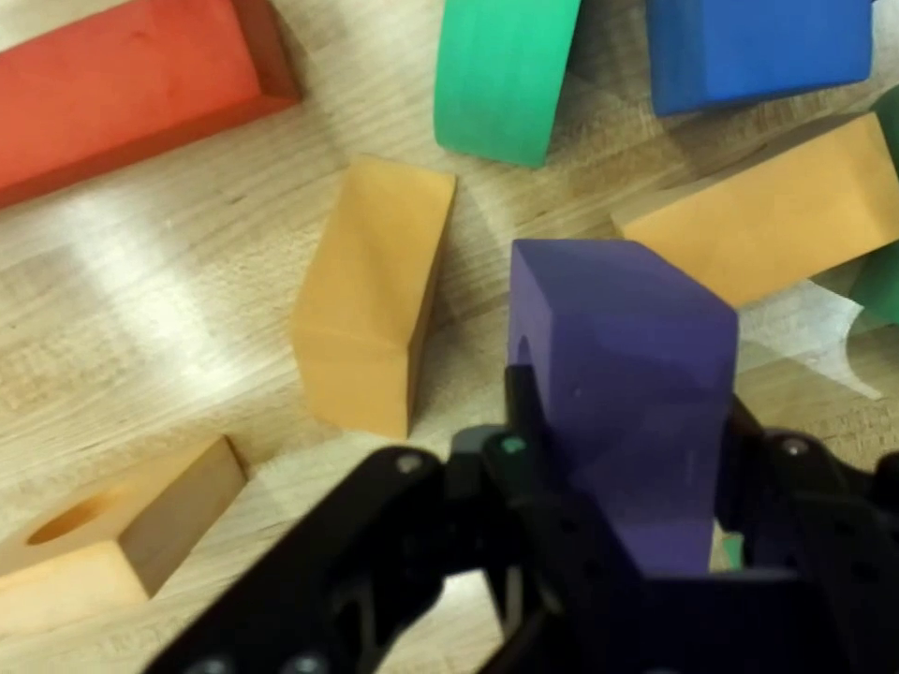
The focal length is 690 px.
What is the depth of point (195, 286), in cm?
26.2
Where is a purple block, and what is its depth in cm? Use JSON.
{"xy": [640, 328], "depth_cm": 13.5}
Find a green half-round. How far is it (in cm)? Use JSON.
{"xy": [505, 80], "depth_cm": 20.5}
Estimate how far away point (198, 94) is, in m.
0.208
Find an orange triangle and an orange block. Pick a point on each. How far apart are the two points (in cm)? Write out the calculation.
Orange triangle: pixel (367, 300), depth ≈ 21.8 cm
Orange block: pixel (771, 211), depth ≈ 20.2 cm
Difference across the image ≈ 12.4 cm
Depth difference = 21.8 - 20.2 = 1.6 cm
Distance = sqrt(difference across the image^2 + depth difference^2) = sqrt(12.4^2 + 1.6^2) = 12.5 cm
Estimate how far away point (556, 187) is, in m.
0.245
